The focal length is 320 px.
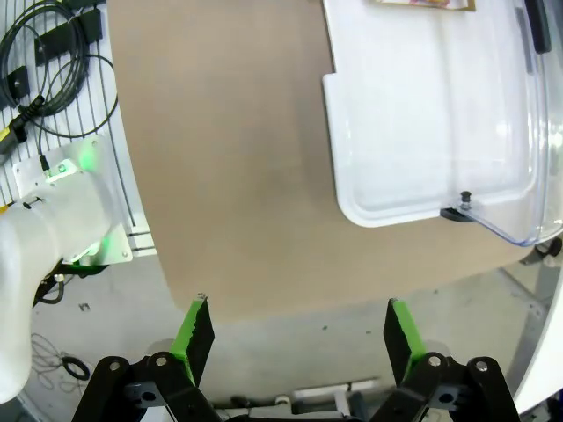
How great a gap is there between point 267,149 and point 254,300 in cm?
20.8

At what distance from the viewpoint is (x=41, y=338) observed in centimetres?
159.0

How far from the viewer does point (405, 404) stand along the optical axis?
72 mm

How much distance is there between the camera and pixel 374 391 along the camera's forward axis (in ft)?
5.589

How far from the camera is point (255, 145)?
36.3 centimetres

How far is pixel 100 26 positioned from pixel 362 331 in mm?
1629

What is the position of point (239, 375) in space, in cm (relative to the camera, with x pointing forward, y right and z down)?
(161.9, -23.7, 87.1)

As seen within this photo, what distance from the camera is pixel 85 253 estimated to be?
1.716 feet

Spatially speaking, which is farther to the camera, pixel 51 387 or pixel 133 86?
pixel 51 387

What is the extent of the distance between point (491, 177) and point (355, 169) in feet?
0.665

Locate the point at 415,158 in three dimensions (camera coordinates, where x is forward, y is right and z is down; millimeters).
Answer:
(366, 164, -75)

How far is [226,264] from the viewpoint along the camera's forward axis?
414mm

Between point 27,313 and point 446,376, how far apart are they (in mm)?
412

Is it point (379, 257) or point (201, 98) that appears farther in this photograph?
point (379, 257)

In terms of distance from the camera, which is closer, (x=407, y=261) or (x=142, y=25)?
(x=142, y=25)

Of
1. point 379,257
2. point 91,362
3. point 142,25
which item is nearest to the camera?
point 142,25

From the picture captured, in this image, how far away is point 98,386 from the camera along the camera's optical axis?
3.06 inches

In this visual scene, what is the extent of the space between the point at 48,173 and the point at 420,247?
24.12 inches

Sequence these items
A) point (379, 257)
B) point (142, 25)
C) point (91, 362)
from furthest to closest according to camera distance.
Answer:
1. point (91, 362)
2. point (379, 257)
3. point (142, 25)

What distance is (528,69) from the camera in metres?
0.313

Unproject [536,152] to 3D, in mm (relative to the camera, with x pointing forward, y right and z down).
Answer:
(354, 371, -97)

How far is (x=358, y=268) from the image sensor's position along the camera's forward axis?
0.422 meters

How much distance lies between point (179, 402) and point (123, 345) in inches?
72.95
